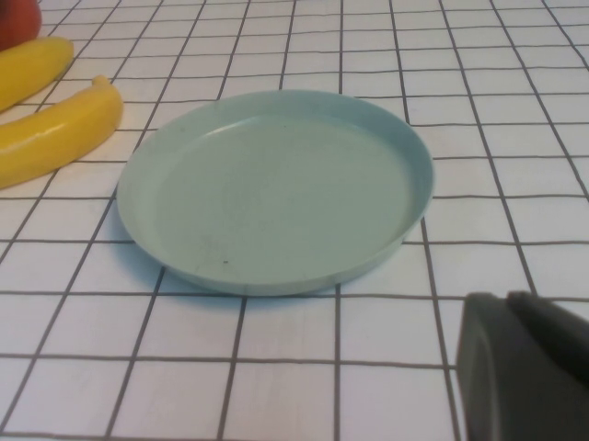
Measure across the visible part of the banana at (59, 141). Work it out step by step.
True size ≈ 3.9 cm
Edge pixels: (44, 110), (70, 161)
Size in pixels = sqrt((70 - 44)^2 + (161 - 110)^2) = 57 px
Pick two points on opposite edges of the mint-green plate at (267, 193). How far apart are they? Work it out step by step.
True size ≈ 19.5 cm
Edge pixels: (118, 192), (431, 192)
Size in pixels = 431 - 118 = 313 px
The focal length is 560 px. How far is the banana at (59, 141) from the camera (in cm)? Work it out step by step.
Depth = focal length * true size / size in pixels = 560 * 3.9 / 57 = 38.3 cm
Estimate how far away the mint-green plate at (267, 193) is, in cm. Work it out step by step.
Depth = focal length * true size / size in pixels = 560 * 19.5 / 313 = 34.9 cm
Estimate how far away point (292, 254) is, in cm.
32.6
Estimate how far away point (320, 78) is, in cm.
49.2
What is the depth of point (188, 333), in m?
0.294
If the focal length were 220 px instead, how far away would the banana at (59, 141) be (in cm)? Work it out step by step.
Depth = focal length * true size / size in pixels = 220 * 3.9 / 57 = 15.1 cm
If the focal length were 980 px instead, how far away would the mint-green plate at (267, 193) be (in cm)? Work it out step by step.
Depth = focal length * true size / size in pixels = 980 * 19.5 / 313 = 61.1 cm
